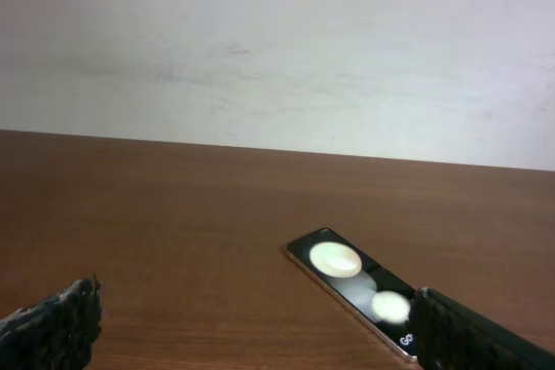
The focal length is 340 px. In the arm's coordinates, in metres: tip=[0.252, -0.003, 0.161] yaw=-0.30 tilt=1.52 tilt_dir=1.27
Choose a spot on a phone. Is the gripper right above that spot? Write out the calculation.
Phone: at (362, 284)
Spot straight below the gripper: below the image
Gap right in the image ≈ 0.112 m
Gap up in the image ≈ 0.181 m
Image right, in the arm's axes = (cos(yaw), sin(yaw)) = (cos(-0.30), sin(-0.30)) = (0.955, -0.296)
Image up, in the arm's axes = (-sin(yaw), cos(yaw)) = (0.296, 0.955)
Move = gap right · image right + gap up · image up = 0.112 · (0.955, -0.296) + 0.181 · (0.296, 0.955) = (0.161, 0.140) m
New position = tip + move = (0.252, -0.003) + (0.161, 0.140) = (0.413, 0.137) m
Length of the move = √(0.161² + 0.140²) = 0.213 m
Lined up (within 0.02 m)? 0.213 ≥ 0.02, so no
